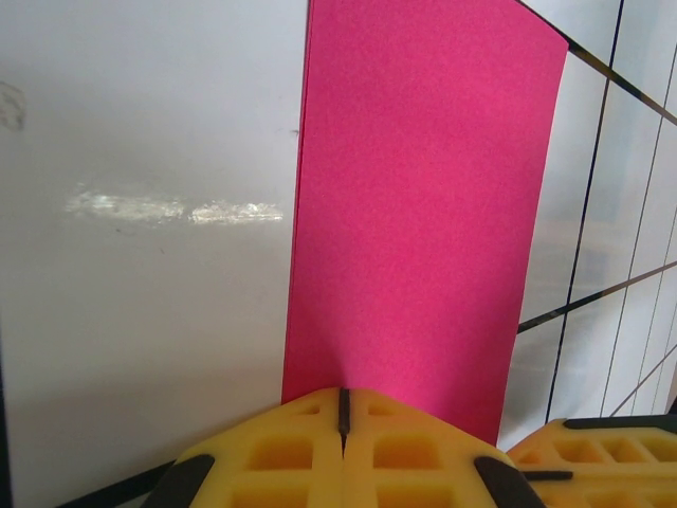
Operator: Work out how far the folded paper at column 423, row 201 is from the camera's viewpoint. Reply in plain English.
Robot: The folded paper at column 423, row 201 appears at a camera distance of 103 millimetres.
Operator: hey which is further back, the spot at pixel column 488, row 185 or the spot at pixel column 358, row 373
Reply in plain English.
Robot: Ranking the spot at pixel column 488, row 185 and the spot at pixel column 358, row 373 by depth, the farther comes out as the spot at pixel column 488, row 185.
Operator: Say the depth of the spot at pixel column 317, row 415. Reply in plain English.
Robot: As far as I can tell, the spot at pixel column 317, row 415 is 78 millimetres from the camera.
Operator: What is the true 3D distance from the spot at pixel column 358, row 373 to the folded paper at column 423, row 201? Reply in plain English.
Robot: In the real scene, the spot at pixel column 358, row 373 and the folded paper at column 423, row 201 are separated by 44 millimetres, point to point.
